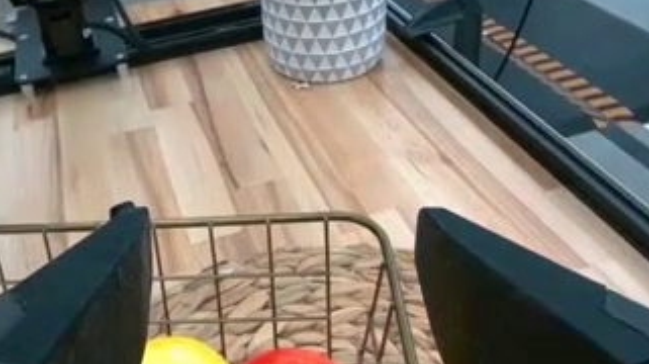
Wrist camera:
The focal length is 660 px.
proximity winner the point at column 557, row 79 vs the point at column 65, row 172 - The point at column 65, row 172
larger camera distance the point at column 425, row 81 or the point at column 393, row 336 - The point at column 425, row 81
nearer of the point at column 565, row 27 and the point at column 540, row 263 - The point at column 540, row 263
